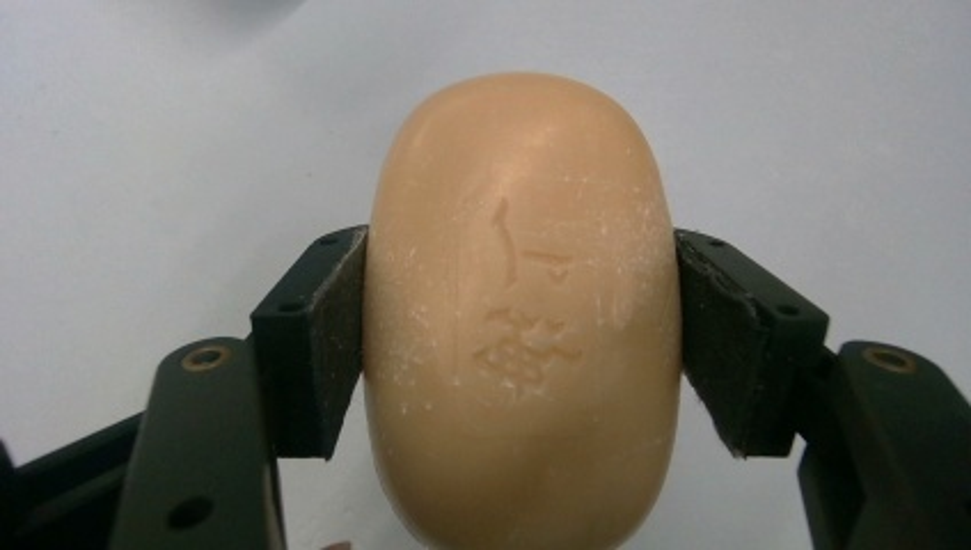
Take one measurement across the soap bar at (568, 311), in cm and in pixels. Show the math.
True size ≈ 5.6 cm
Edges: (365, 311), (679, 311)
Size in the image = 679 - 365 = 314 px
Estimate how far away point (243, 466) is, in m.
0.053
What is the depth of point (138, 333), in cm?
17.2
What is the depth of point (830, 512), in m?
0.066
